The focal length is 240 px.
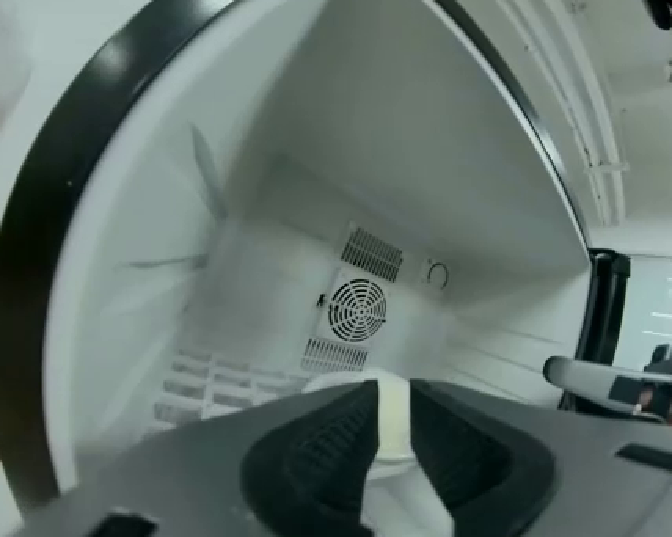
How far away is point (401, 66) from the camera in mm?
101

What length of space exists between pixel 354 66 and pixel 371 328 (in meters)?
0.274

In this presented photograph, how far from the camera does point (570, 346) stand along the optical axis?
18.3 centimetres

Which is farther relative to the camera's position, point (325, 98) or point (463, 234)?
point (463, 234)

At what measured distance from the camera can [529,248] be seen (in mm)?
217

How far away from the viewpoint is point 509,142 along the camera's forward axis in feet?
0.371

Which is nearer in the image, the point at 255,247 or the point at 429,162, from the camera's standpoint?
the point at 429,162

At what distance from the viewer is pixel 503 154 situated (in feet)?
0.408

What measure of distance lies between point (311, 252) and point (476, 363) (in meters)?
0.275

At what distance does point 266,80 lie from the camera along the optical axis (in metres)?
0.084

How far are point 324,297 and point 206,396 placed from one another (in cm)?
16.1

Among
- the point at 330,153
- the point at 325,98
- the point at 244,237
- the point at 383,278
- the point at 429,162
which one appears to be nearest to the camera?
the point at 325,98

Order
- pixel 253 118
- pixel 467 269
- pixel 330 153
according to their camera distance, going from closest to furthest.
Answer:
pixel 253 118
pixel 330 153
pixel 467 269

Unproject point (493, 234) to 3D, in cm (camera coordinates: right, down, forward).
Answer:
(17.7, -3.9, 22.8)

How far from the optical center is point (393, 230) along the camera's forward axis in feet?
1.022

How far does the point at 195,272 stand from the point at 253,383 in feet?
0.338

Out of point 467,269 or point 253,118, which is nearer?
point 253,118

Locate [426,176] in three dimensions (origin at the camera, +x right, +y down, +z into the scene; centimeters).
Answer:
(7.7, -8.2, 19.0)

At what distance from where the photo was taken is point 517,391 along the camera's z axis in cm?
22.1

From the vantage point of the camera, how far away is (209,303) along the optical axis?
23.7cm

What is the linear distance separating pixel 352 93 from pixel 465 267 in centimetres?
32.7

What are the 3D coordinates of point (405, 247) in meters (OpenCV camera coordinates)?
(0.097, -0.030, 0.322)

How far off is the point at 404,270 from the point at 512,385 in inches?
8.51
